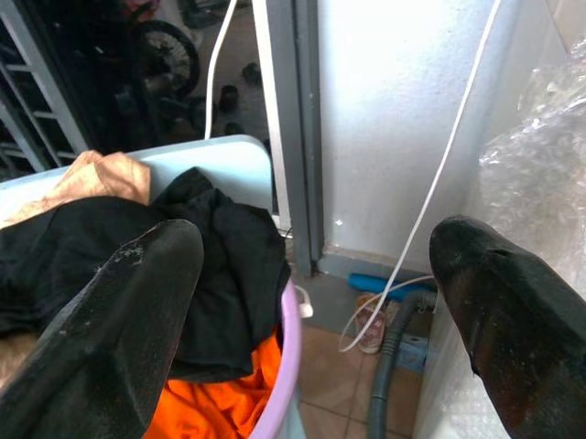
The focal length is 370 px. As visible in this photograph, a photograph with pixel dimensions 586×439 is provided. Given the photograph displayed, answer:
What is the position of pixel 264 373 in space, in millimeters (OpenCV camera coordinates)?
(-29, 132, 321)

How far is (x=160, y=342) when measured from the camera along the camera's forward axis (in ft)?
0.242

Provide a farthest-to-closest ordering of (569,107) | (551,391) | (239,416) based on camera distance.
(239,416), (569,107), (551,391)

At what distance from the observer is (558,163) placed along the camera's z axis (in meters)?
0.175

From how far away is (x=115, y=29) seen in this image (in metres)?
0.947

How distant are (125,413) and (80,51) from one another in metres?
1.217

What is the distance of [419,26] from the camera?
25.92 inches

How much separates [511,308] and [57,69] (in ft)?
3.964

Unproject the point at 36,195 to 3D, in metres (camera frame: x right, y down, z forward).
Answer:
(-0.285, -0.029, 0.400)

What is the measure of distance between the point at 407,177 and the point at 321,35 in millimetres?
363

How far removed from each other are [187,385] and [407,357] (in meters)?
0.728

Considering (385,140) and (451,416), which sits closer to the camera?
(451,416)

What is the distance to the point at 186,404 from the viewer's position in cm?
30.4

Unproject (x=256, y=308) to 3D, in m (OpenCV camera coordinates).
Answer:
(-0.036, 0.078, 0.330)

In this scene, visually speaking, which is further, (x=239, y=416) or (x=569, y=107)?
(x=239, y=416)

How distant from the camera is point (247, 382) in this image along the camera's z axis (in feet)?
1.048

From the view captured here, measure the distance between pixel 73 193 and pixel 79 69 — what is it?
83.4cm

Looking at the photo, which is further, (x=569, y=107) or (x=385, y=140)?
(x=385, y=140)

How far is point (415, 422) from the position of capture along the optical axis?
31.75 inches

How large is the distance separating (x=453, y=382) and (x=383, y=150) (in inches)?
23.22

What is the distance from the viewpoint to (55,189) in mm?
394

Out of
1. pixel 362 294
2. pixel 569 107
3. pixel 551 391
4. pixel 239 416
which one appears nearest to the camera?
pixel 551 391

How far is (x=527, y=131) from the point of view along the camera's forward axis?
17.8 cm
